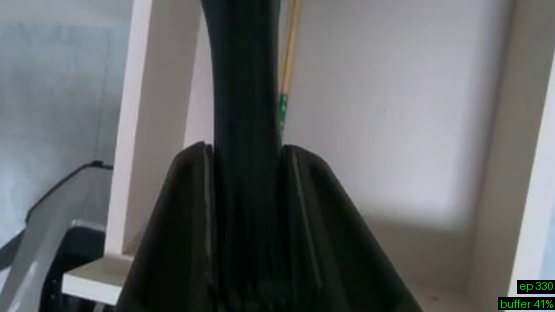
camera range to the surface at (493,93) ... 0.509 m
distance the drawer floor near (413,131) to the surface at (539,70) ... 0.135 m
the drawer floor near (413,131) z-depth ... 0.522 m
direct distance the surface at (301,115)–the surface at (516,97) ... 0.197 m
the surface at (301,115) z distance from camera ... 0.535 m
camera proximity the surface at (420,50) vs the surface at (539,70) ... the surface at (539,70)
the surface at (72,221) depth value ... 0.729 m
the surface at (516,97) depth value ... 0.454 m
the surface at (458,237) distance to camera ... 0.521 m
